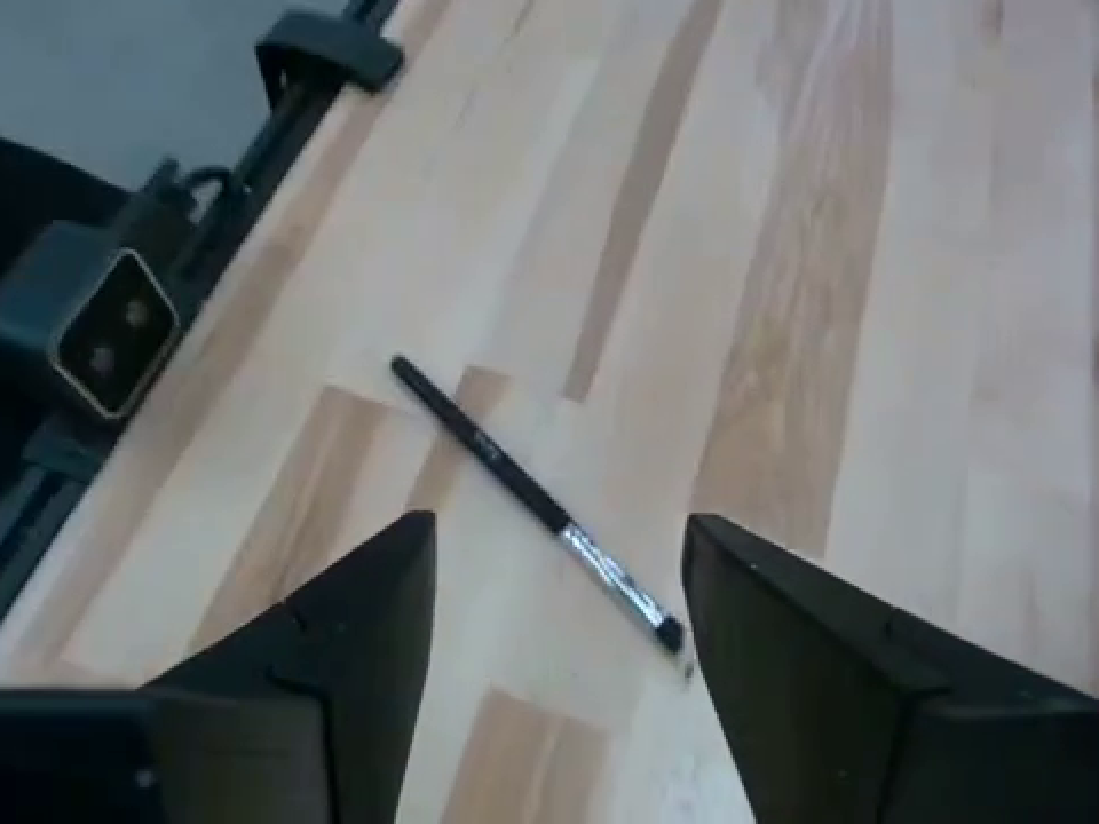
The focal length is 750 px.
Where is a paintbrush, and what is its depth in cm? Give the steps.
Position in the image: (507, 468)
Endpoints: (400, 356), (683, 649)
Apparent size = sqrt((683 - 400)^2 + (649 - 356)^2) = 407 px
Actual size: about 13.5 cm
Depth = focal length * actual size / apparent size = 750 * 13.5 / 407 = 24.9 cm
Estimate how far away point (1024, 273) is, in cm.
30.1
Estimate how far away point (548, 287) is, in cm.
28.6
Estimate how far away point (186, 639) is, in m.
0.223
